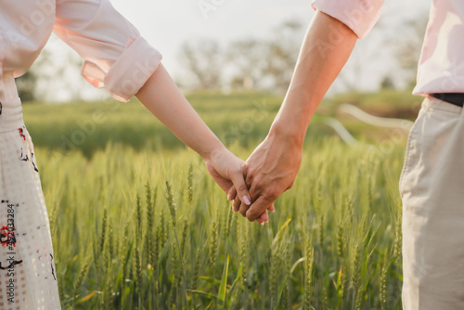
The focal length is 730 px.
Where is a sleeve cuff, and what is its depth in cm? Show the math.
Location: (125, 70)
Endpoints: (92, 84), (160, 54)
Apparent span = sqrt((160 - 92)^2 + (84 - 54)^2) = 74 px
True span: about 13.5 cm
Depth = focal length * true span / apparent span = 730 * 13.5 / 74 = 133.2 cm
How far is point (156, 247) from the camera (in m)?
1.532
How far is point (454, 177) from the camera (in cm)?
111.1
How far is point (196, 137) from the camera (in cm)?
143.8
